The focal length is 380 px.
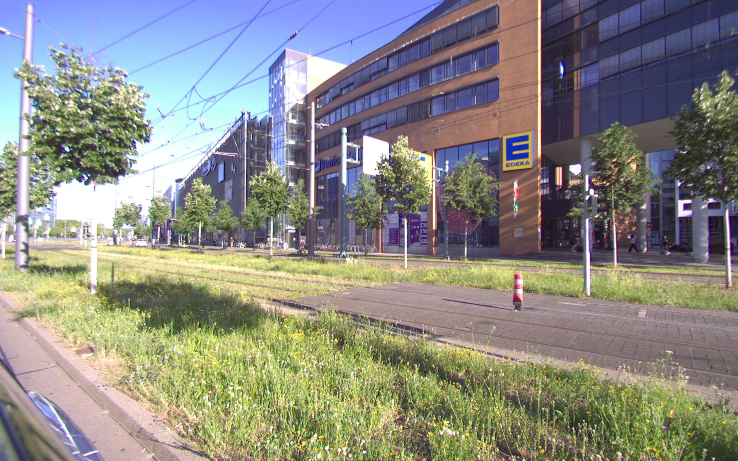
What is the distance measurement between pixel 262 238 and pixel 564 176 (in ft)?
159

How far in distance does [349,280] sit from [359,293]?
4304mm

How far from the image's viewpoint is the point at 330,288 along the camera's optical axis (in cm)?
1290

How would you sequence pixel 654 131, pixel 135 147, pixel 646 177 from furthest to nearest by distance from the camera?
pixel 654 131
pixel 646 177
pixel 135 147

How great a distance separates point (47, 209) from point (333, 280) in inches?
515

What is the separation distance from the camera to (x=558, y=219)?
42249 millimetres

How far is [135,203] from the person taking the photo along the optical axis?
49.1m

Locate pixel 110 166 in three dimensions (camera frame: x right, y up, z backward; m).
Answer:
(-5.94, 1.44, -9.03)

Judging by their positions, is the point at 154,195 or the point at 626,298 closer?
the point at 626,298

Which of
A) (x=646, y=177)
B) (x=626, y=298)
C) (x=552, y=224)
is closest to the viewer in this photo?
(x=626, y=298)

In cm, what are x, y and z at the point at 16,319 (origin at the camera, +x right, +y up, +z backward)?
(-618, -156, -683)

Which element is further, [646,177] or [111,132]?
[646,177]

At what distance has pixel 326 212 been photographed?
177 ft

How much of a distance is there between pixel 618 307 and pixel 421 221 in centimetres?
3083

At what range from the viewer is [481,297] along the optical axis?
10.7 meters

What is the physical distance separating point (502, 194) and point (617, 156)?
12090 millimetres

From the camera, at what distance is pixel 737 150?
11134 millimetres

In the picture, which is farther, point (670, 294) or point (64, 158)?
point (670, 294)

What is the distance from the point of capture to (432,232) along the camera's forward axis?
3845 centimetres

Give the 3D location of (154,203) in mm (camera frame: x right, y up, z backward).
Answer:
(-22329, 2671, -40974)

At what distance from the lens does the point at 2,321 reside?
691 centimetres

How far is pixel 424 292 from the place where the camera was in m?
12.0

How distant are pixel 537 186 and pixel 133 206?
4715cm
